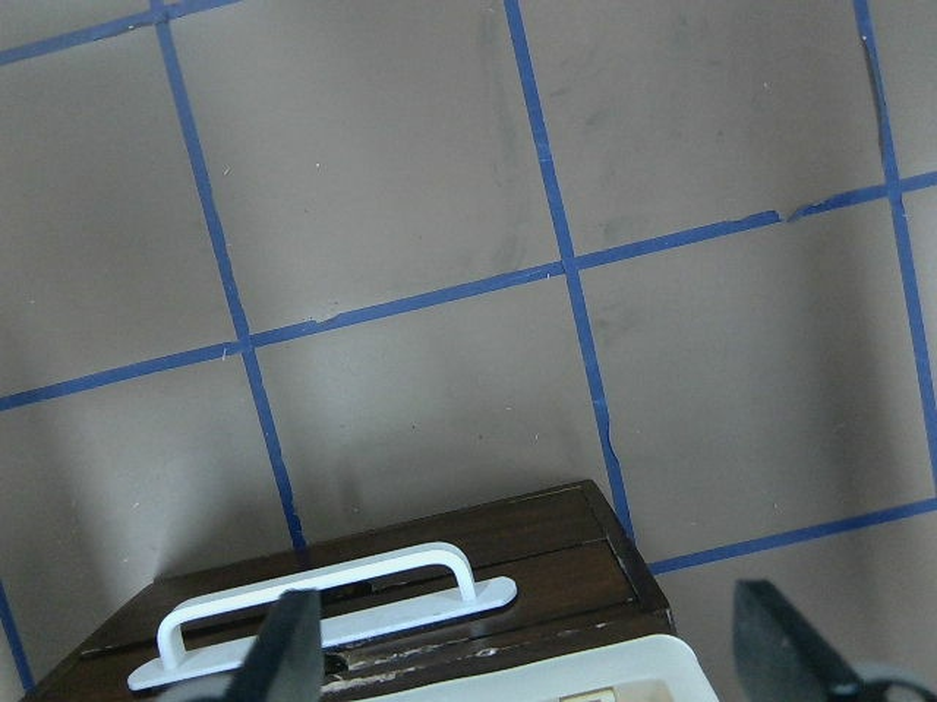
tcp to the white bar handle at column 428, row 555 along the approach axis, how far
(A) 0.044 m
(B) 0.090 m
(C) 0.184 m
C
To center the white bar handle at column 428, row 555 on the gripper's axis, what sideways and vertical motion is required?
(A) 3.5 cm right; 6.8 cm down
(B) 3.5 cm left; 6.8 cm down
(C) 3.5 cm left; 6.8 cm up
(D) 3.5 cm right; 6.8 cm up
B
